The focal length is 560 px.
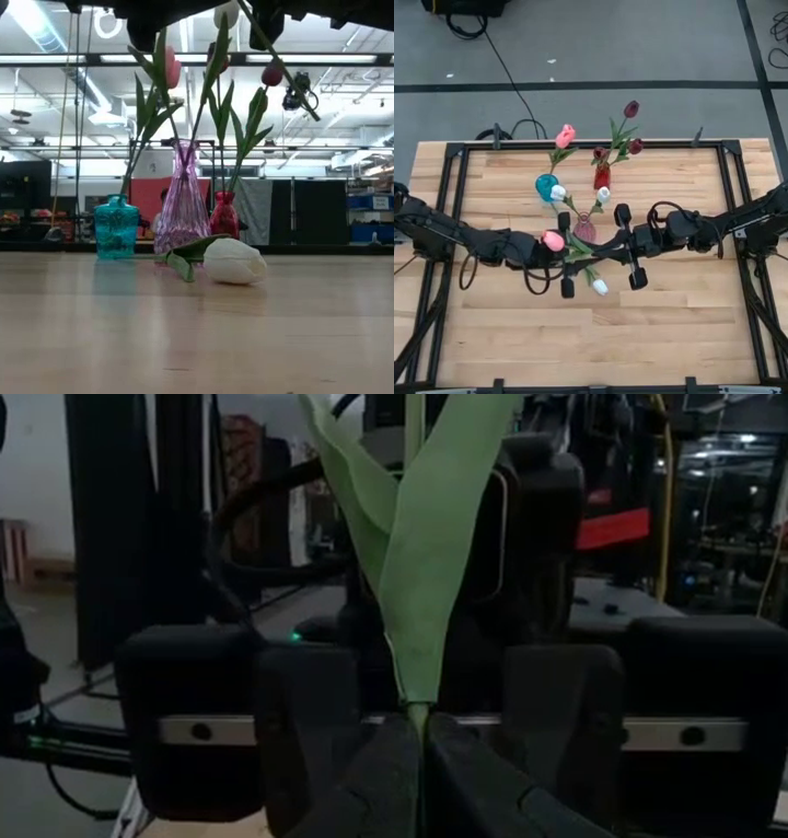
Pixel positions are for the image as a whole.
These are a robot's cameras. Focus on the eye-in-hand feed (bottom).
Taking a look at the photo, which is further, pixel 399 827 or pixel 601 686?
pixel 601 686

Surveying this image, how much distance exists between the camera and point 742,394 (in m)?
4.818

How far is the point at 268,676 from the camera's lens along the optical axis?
0.146m

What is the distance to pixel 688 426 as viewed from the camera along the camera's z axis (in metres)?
1.106

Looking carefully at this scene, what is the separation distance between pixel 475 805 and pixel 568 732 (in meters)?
0.083

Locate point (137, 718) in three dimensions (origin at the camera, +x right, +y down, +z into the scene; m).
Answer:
(-0.083, 0.033, 0.177)

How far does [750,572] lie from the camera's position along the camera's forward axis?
5.005m

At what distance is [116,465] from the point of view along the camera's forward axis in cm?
331.8

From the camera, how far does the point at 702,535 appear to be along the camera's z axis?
5.139 metres

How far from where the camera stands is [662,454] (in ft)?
3.699

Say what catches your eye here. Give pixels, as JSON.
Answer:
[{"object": "green stem", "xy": [418, 719]}]

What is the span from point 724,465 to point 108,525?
16.200ft

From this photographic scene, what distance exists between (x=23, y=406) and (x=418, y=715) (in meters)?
5.094

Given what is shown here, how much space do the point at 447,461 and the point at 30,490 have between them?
496.8 cm

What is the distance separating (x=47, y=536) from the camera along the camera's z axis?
416.7 cm

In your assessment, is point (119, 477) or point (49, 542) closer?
point (119, 477)

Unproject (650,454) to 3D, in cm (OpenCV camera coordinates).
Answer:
(48.4, -30.2, 109.6)

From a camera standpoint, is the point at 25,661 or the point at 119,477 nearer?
the point at 25,661
